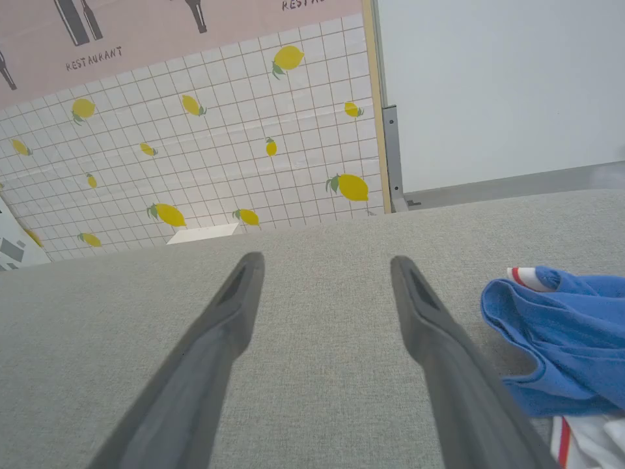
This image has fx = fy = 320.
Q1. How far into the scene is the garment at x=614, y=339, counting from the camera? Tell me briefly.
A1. Roughly 156 millimeters from the viewpoint.

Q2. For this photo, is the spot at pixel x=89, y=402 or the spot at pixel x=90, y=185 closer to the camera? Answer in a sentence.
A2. Pretty sure it's the spot at pixel x=89, y=402.

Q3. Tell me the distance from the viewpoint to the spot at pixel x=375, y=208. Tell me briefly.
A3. 941 millimeters.

